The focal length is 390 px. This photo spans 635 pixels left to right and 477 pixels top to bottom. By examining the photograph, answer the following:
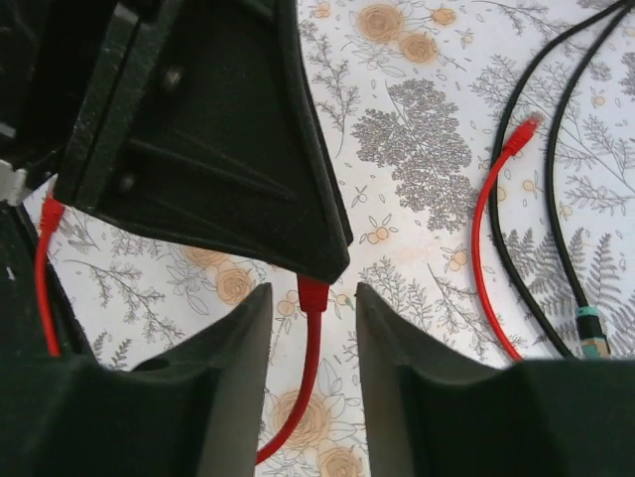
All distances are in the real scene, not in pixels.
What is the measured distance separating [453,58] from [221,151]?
0.294m

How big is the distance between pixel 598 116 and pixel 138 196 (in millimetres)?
353

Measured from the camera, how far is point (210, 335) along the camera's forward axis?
0.094 metres

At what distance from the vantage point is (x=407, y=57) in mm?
328

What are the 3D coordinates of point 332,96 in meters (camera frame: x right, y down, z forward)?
(0.012, -0.121, 0.323)

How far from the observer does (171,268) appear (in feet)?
0.980

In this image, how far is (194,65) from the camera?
0.295ft

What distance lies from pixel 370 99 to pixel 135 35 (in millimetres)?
270

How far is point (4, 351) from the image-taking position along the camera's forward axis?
0.294 metres

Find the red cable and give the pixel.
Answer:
(306, 378)

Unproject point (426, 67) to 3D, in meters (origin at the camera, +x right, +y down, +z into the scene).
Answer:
(0.091, -0.147, 0.325)

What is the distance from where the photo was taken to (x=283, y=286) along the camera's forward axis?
29.2 centimetres

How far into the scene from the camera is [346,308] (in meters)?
0.286

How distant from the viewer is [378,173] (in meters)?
0.307

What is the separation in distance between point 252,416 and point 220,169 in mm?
65

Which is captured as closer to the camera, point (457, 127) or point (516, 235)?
point (516, 235)

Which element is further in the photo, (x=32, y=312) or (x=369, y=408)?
(x=32, y=312)

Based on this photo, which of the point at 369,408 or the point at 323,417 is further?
the point at 323,417
